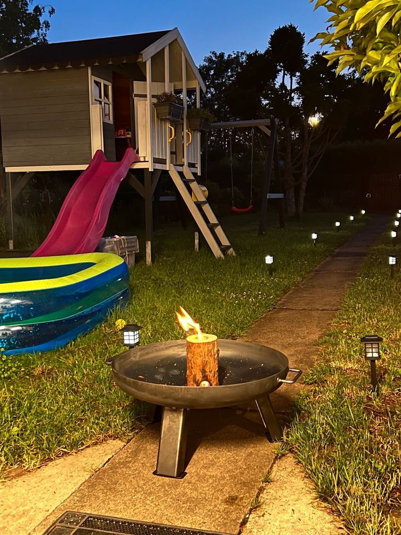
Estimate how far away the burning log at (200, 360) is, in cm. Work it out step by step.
Edge pixels: (202, 333), (202, 385)
Real size ~ 29.1 cm
Size in pixels = 385 - 333 = 52 px
Focal length ~ 540 px
Distance = focal length * real size / size in pixels = 540 * 29.1 / 52 = 302.2 cm
